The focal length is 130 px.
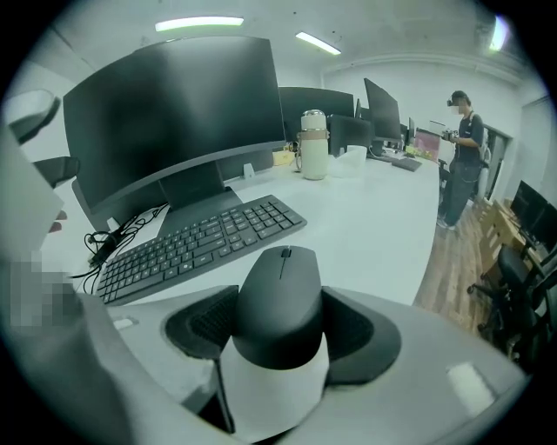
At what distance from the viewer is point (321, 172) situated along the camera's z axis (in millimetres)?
398

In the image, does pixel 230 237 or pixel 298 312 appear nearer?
pixel 298 312

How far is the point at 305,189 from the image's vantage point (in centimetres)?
35.7

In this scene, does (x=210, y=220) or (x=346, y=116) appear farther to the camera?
(x=346, y=116)

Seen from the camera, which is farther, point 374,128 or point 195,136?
point 374,128

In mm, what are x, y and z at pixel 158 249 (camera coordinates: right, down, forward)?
(-209, 47, 182)

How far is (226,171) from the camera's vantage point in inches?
18.38

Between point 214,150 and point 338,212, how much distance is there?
11.77 inches

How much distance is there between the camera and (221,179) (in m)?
0.363

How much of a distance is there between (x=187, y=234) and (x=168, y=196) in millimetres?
193

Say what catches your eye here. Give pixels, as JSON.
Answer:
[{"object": "person", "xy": [461, 148]}]

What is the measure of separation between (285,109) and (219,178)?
2.309 ft

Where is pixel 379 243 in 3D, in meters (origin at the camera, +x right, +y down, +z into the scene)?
(0.149, 0.031, 0.167)

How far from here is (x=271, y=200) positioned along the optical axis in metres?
0.281

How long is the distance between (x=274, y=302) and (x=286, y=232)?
0.125 m

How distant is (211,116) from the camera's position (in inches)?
8.69

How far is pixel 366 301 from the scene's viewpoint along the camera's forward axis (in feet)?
0.212

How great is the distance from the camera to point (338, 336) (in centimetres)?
7.0
